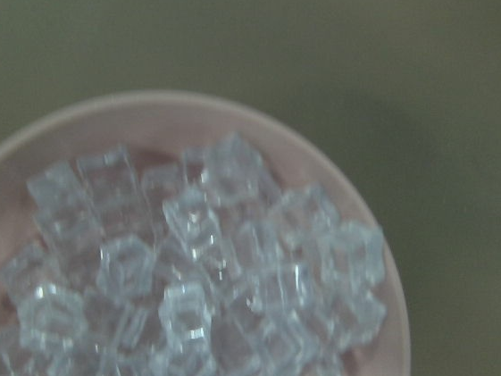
For my lab report, what is the width of the ice seen at (126, 269)?
Answer:
2.5 cm, roughly.
Where along the depth axis is the ice seen at (126, 269), counting from the camera?
Answer:
21.0 cm.
